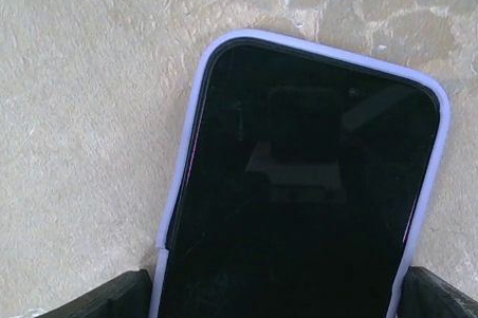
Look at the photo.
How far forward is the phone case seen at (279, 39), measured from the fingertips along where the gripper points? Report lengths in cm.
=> 4.7 cm
